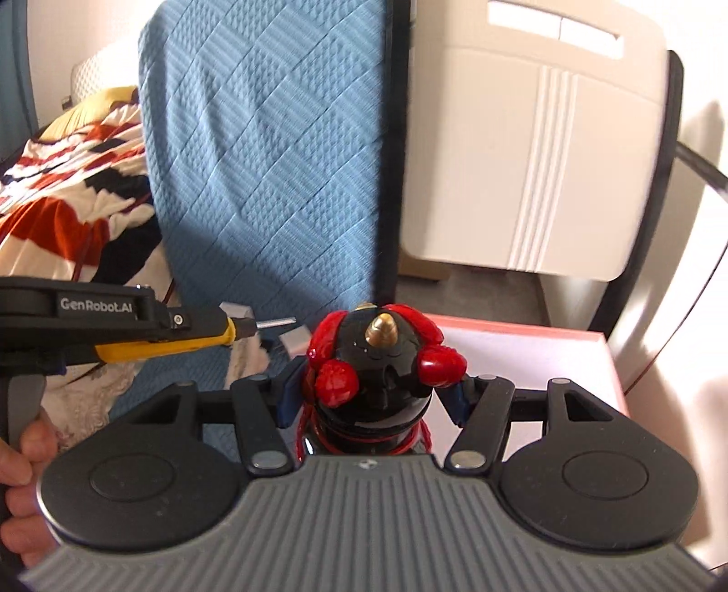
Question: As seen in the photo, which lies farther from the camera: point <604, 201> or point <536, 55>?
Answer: It's point <604, 201>.

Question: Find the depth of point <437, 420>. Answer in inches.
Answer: 15.0 inches, roughly.

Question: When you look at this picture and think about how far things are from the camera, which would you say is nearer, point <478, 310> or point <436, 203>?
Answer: Point <436, 203>, it seems.

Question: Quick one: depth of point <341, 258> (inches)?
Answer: I'd estimate 16.3 inches.

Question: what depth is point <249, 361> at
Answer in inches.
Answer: Approximately 16.8 inches.

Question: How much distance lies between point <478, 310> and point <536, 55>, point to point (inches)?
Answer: Approximately 38.3 inches.

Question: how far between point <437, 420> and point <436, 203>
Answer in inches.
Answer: Roughly 10.2 inches in a straight line.

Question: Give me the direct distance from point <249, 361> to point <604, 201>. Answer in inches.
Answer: Roughly 19.4 inches.

